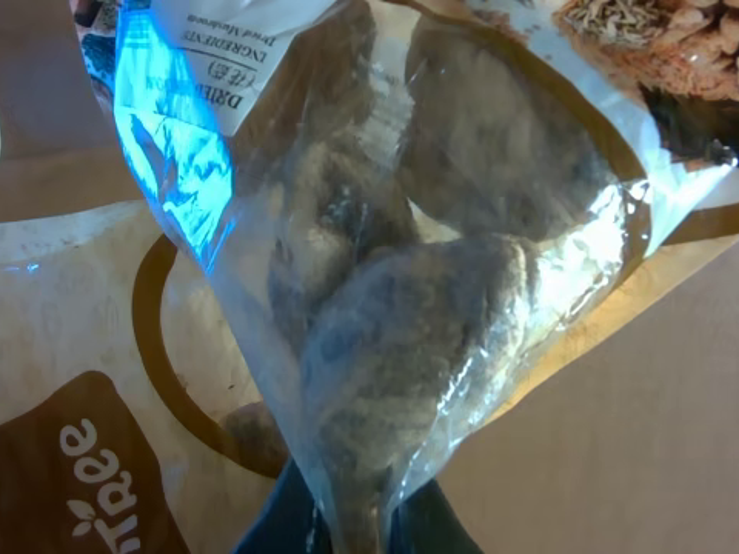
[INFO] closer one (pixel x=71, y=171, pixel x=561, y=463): Pixel x=71, y=171
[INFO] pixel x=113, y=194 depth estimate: 25 centimeters
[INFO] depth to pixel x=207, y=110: 8 centimeters
